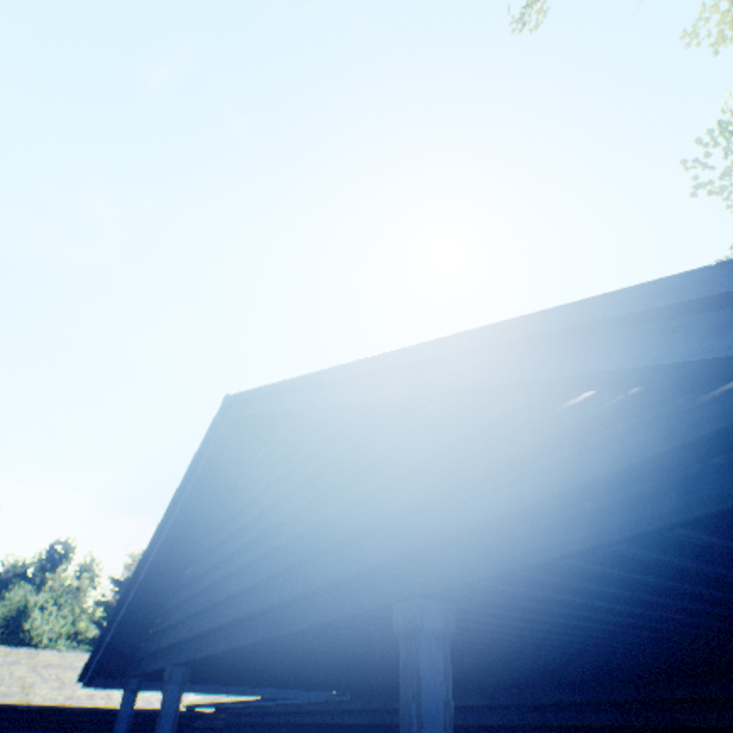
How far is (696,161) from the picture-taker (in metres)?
22.9

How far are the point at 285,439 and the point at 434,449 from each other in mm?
2679

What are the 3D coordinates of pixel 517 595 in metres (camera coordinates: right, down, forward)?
(0.75, 1.14, 2.76)

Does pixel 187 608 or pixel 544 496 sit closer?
pixel 544 496

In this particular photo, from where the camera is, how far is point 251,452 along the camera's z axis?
6245mm

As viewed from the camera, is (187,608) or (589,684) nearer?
(187,608)

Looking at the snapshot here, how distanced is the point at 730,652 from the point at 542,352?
4.14 m

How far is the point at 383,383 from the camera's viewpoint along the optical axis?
9.31 feet

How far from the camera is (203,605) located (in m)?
6.23

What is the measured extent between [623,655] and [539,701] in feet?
12.9

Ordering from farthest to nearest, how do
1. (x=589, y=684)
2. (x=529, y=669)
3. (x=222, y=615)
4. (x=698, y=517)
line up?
(x=589, y=684) > (x=529, y=669) > (x=222, y=615) > (x=698, y=517)

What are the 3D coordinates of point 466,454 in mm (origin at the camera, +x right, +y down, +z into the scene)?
(531, 464, 2902)

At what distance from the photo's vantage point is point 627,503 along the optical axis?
1992 millimetres

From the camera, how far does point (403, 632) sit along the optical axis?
2.91 meters

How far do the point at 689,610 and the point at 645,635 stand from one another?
37.7 inches

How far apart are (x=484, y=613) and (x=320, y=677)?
17.7 feet

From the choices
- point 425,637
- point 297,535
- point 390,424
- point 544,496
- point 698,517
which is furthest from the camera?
point 297,535

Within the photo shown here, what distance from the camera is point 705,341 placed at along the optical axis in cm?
134

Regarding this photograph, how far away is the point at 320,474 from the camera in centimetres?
450

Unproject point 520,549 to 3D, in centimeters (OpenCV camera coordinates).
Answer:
(67, 79, 238)

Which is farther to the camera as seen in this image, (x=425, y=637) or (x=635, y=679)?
(x=635, y=679)

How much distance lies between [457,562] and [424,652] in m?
0.49

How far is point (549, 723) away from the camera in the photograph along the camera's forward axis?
7.70 metres
